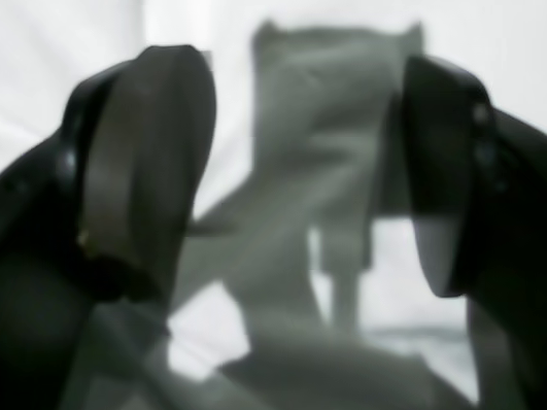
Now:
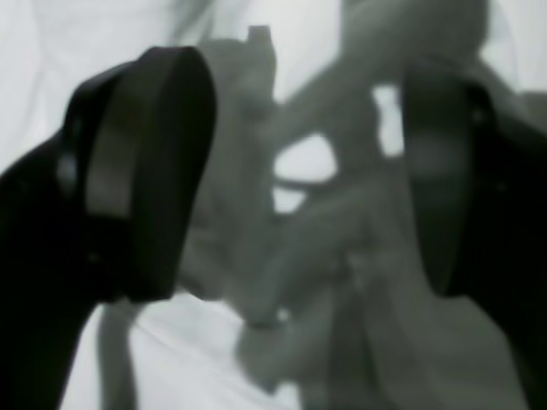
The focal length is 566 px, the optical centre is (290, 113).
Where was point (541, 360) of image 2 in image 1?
on the gripper
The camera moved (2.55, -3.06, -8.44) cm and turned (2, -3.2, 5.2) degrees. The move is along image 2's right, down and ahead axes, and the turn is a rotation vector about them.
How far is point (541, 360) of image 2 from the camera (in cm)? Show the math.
In image 1: it moves with the camera, so can't triangulate
Depth by eye ~ 7.6 cm
